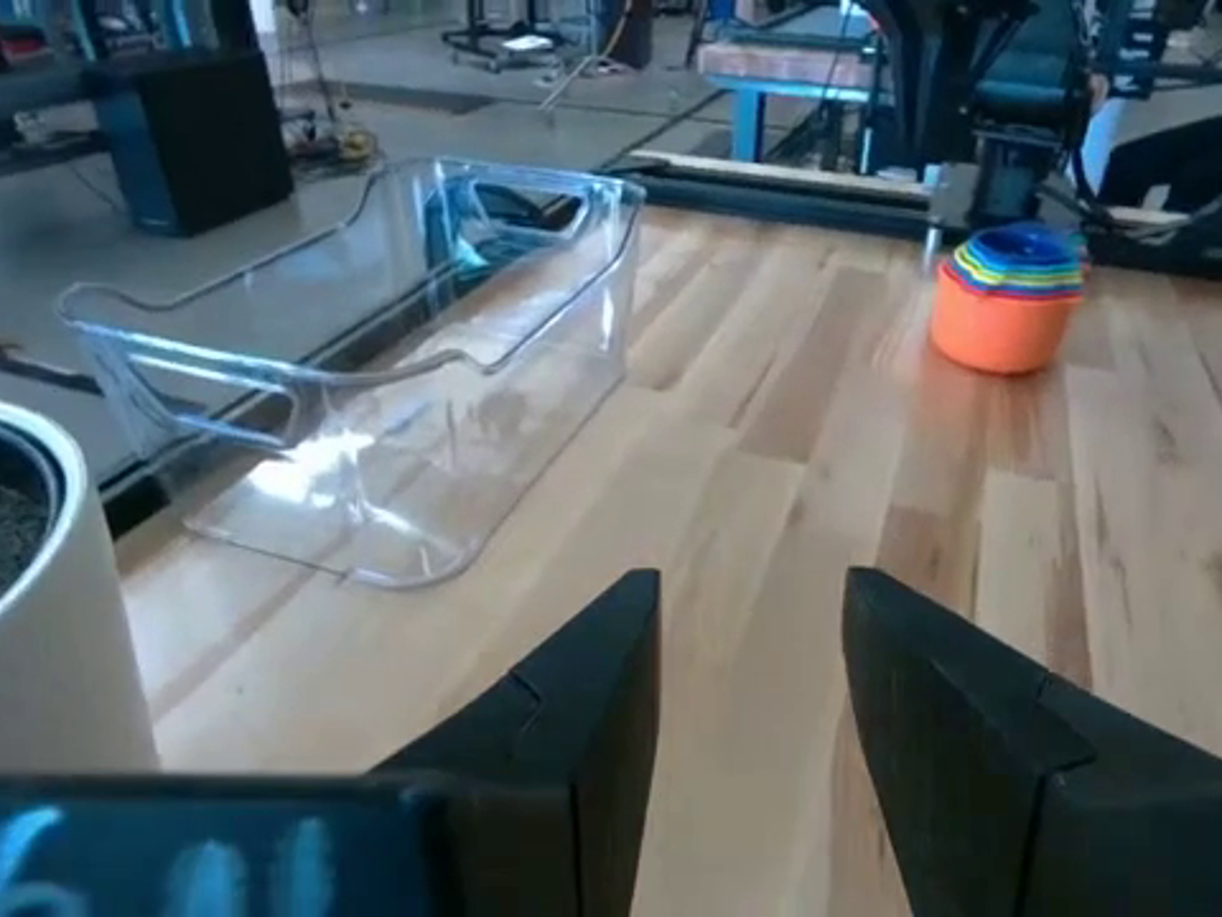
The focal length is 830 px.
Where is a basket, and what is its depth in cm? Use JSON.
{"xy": [352, 467], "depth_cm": 32.5}
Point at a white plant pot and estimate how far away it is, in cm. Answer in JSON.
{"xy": [24, 701], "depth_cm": 14.6}
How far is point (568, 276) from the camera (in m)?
0.631
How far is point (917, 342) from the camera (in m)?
0.554
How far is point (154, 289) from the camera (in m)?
2.754
